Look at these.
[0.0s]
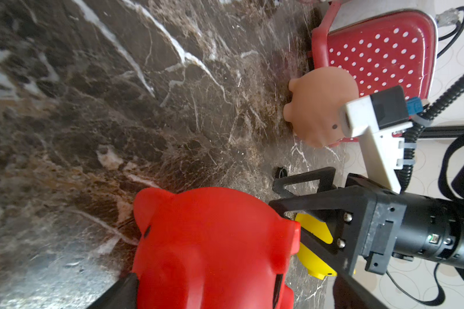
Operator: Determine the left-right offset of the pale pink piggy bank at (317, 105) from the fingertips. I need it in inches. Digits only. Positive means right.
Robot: 4.8
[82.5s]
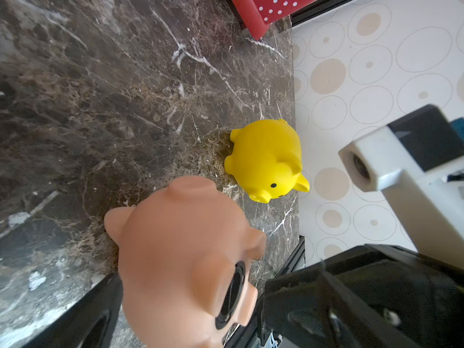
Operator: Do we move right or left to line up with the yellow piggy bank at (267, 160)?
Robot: right
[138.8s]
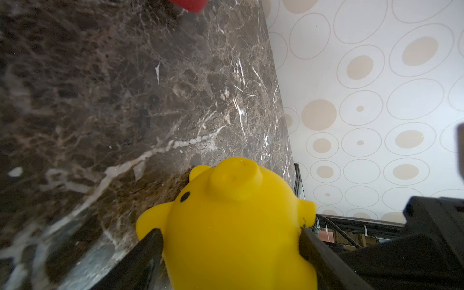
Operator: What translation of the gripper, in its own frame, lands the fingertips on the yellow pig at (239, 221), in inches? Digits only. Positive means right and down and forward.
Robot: [0.2, -0.8, -0.2]
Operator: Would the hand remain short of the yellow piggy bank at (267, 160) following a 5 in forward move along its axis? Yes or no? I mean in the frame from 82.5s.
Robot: Yes.
